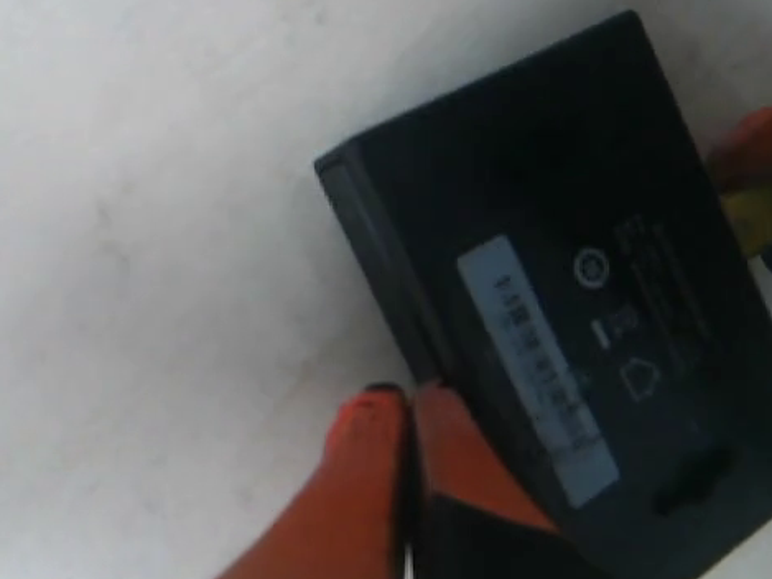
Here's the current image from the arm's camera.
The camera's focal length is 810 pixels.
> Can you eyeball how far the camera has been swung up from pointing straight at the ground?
approx. 11 degrees
